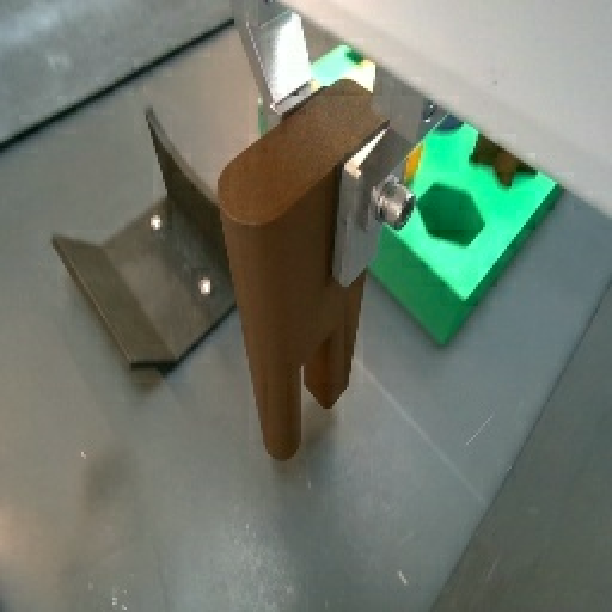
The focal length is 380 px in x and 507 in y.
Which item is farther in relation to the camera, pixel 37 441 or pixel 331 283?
pixel 37 441

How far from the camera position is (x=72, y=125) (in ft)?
1.356

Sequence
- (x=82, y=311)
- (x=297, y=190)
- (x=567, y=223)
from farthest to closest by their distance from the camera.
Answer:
(x=567, y=223)
(x=82, y=311)
(x=297, y=190)

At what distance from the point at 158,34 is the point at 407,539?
1.614ft

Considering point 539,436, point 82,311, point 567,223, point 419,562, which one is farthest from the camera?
point 567,223

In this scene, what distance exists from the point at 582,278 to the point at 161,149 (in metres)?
0.371

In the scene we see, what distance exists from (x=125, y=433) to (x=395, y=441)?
190 mm

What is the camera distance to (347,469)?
0.253 m

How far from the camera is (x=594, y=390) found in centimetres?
25.1

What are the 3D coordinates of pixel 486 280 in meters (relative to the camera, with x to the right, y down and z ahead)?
(0.142, -0.016, 0.283)

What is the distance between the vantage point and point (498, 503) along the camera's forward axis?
0.233 metres

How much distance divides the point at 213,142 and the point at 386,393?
269 mm

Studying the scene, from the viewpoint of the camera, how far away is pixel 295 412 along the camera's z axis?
19.9 centimetres

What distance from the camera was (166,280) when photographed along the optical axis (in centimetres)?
31.2

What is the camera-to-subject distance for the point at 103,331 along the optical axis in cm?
29.9

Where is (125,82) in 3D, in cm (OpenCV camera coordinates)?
(-21.0, -20.5, 44.9)

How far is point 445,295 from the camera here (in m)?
0.266

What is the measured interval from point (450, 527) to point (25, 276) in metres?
0.367

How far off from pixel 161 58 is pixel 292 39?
415 mm

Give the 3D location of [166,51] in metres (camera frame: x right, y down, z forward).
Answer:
(-0.167, -0.242, 0.465)

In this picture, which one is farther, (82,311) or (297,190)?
(82,311)

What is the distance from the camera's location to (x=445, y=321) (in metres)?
0.277

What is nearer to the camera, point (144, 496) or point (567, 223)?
point (144, 496)
